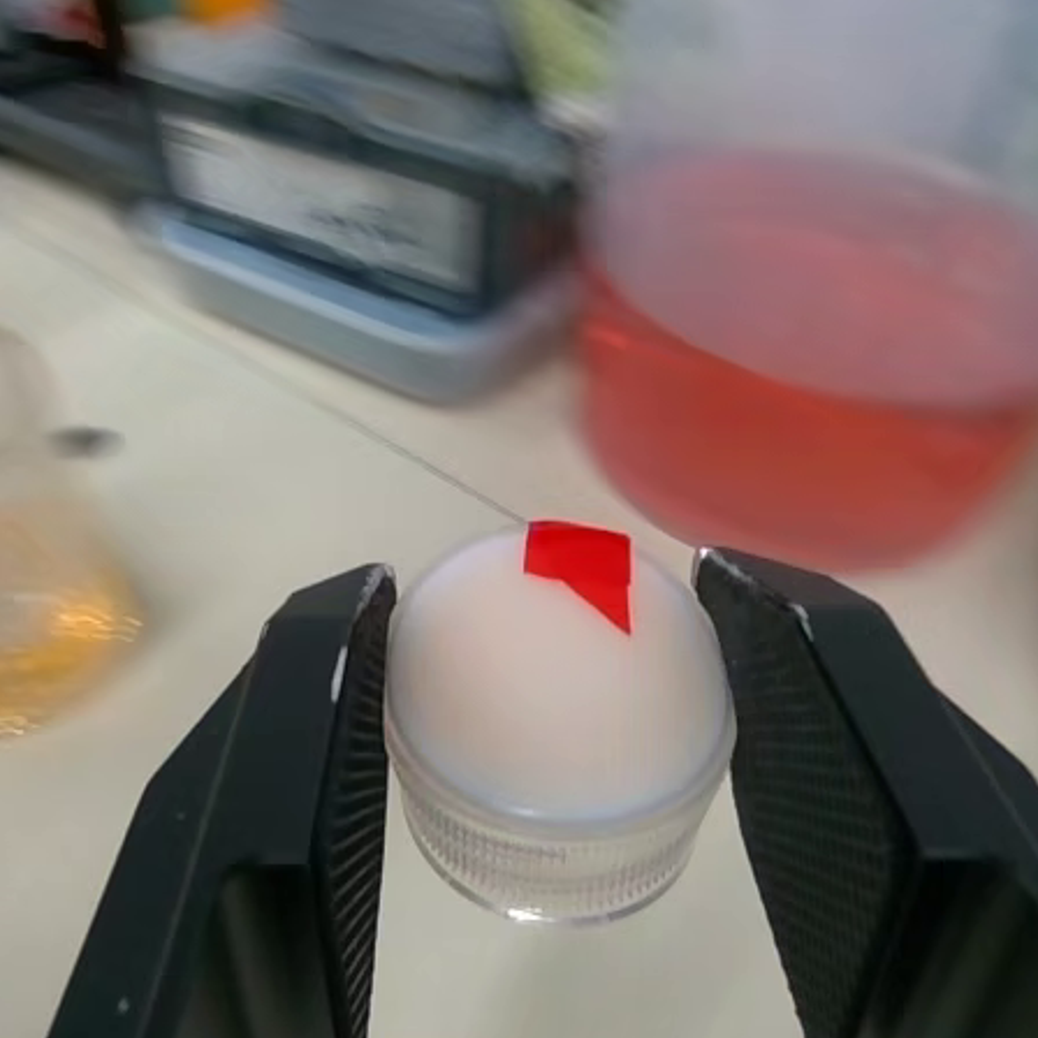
1. What's the minimum gripper opening that fits around the cap at pixel [557, 719]?
A: 65 millimetres
B: 33 millimetres
B
2. Could you estimate how far the cap at pixel [557, 719] is from the camera?
A: 49 millimetres
B: 80 millimetres
C: 30 millimetres
D: 19 millimetres
B
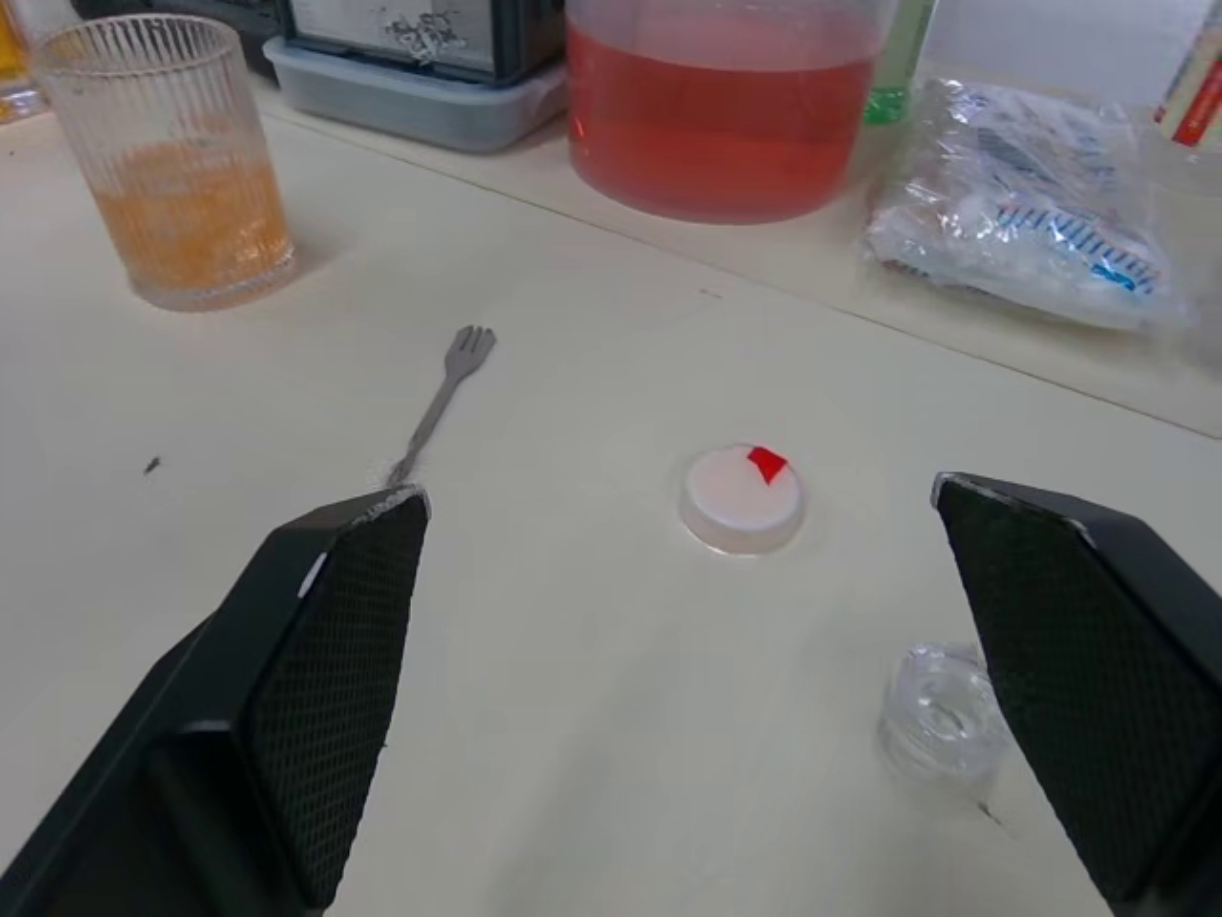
3. What's the minimum gripper opening that fits around the white cap at pixel [743, 497]?
A: 82 millimetres
B: 39 millimetres
C: 19 millimetres
B
4. Could you estimate how far the white cap at pixel [743, 497] is from the camera?
A: 376 millimetres
B: 139 millimetres
C: 229 millimetres
D: 85 millimetres
C
